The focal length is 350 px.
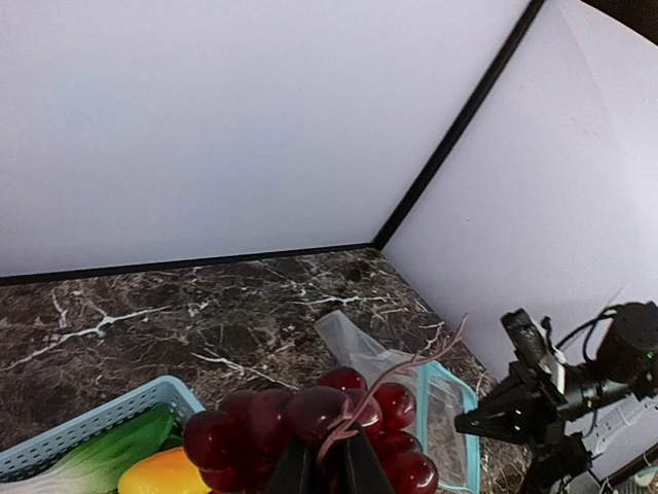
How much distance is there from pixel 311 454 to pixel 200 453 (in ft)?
0.117

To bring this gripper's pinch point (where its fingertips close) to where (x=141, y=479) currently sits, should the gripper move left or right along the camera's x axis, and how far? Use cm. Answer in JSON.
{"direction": "left", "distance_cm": 14.8}

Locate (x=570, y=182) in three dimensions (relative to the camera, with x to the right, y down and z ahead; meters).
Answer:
(0.607, -0.159, 0.700)

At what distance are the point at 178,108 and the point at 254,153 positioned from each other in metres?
0.167

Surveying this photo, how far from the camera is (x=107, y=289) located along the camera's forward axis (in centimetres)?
46.8

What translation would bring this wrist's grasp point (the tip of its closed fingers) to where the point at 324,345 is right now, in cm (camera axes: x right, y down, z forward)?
(0.4, 11.8, 51.9)

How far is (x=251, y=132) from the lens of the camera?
0.529 m

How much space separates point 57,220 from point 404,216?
2.894 ft

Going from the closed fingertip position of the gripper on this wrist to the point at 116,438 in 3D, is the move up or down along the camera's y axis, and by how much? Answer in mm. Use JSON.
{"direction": "down", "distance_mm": 131}

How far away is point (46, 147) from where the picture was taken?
1.088 feet

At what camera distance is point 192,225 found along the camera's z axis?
22.96 inches

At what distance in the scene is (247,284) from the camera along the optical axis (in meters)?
0.639

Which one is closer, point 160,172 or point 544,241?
point 160,172

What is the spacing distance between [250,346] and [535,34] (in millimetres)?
1010

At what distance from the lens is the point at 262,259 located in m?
0.720

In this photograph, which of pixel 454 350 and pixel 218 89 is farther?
pixel 454 350

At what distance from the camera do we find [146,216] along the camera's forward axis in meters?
0.507

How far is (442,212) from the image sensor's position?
0.952 m

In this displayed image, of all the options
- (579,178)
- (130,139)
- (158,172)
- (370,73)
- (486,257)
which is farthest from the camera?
(486,257)

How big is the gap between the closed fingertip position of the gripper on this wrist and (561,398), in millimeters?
285

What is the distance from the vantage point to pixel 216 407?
0.423 metres

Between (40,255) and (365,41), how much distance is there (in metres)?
0.623

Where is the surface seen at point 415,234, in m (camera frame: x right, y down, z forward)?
(0.280, -0.041, 1.011)

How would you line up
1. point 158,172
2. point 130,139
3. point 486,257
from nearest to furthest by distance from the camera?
1. point 130,139
2. point 158,172
3. point 486,257

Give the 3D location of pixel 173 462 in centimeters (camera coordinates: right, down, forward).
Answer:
(-12.8, 18.6, 24.9)

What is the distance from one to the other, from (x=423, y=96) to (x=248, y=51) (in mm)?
453
